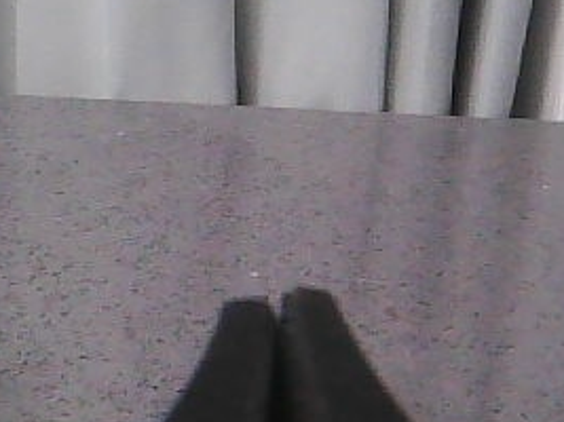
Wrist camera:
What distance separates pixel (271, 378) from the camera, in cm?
9.6 cm.
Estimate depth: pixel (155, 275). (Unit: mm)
529 mm.
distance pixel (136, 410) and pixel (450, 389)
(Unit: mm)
135 mm.
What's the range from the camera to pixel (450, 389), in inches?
18.1 in.
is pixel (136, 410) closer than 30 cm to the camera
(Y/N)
N.
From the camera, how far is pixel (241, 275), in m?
0.536 m.
